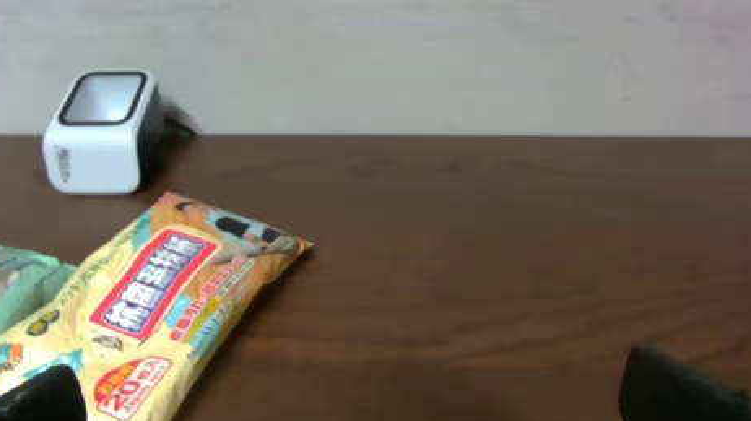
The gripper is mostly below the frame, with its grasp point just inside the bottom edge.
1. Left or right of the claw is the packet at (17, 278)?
Confirmed: left.
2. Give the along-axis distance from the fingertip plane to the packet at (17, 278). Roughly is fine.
Approx. 21 cm.
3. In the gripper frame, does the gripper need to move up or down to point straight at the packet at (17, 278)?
It's down.
